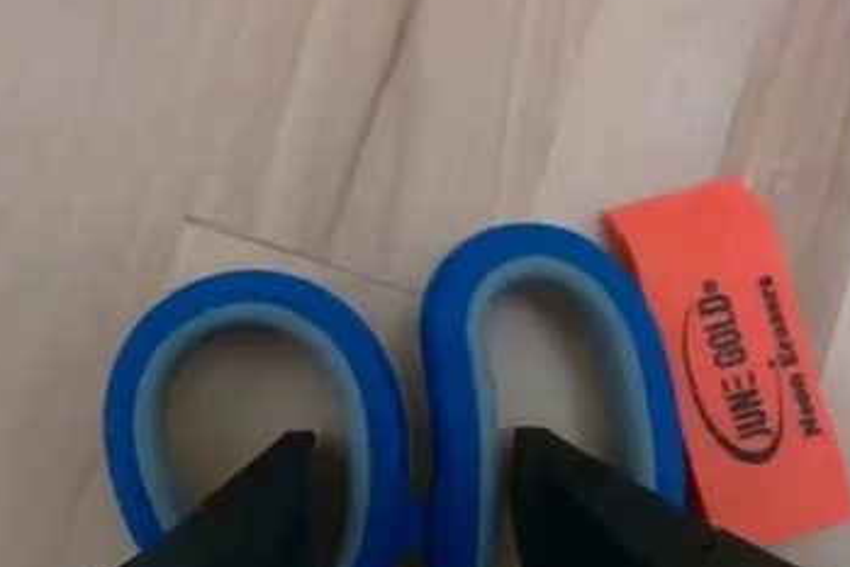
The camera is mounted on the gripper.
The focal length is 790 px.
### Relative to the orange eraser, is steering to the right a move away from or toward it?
Toward

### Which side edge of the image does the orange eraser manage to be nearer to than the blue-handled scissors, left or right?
Right

